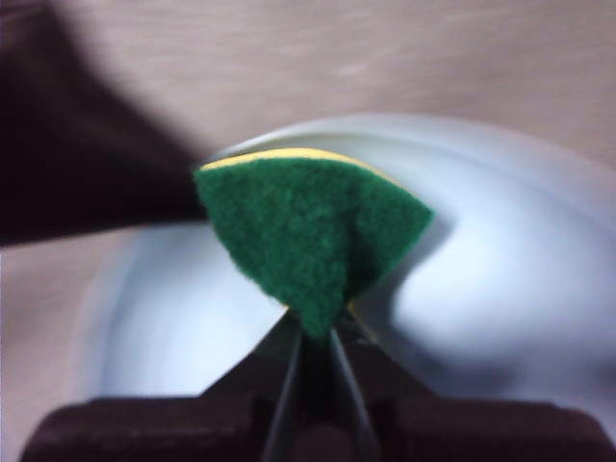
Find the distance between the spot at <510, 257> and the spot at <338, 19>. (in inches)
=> 14.3 in
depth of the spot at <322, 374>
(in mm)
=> 110 mm
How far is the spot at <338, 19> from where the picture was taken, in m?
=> 0.465 m
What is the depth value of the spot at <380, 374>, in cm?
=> 8.8 cm
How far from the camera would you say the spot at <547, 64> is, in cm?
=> 38.6 cm
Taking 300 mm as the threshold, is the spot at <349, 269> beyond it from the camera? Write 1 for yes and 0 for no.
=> 0
